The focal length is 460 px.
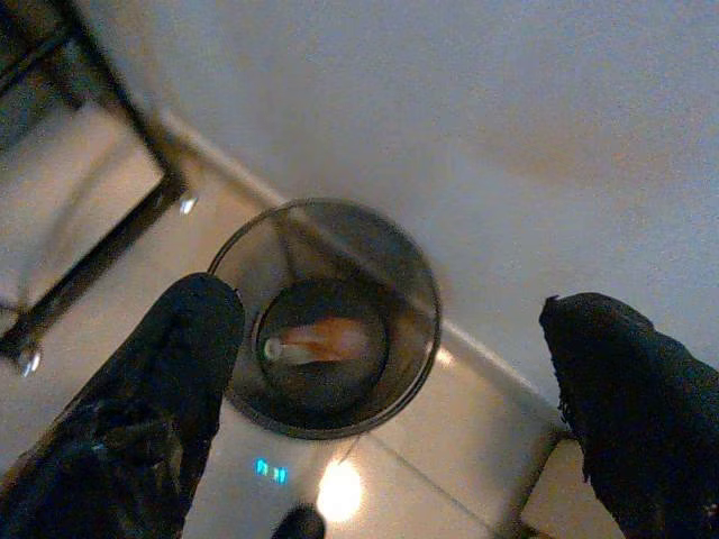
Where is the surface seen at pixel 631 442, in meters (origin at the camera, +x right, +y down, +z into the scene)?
(0.042, 0.028, 0.071)

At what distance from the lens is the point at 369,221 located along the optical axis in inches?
19.14

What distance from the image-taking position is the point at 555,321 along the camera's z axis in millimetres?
96

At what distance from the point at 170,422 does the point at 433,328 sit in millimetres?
471

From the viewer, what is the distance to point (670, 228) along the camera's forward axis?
0.837ft

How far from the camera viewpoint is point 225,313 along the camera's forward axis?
0.089m

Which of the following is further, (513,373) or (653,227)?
(513,373)

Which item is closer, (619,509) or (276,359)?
(619,509)

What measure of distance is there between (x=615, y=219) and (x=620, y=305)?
8.52 inches

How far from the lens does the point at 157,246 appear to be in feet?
2.339

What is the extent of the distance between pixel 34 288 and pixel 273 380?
1.153ft

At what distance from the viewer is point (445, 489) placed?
0.639 meters

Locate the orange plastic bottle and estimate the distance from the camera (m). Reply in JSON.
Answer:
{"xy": [317, 340], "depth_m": 0.670}

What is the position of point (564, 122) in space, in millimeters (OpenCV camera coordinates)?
(109, -76, 244)

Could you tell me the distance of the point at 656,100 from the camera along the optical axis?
0.207 metres

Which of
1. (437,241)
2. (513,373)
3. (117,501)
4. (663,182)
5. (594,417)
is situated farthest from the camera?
(513,373)

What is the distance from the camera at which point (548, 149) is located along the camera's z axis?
0.264 metres

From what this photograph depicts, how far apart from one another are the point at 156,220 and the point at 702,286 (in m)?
0.698
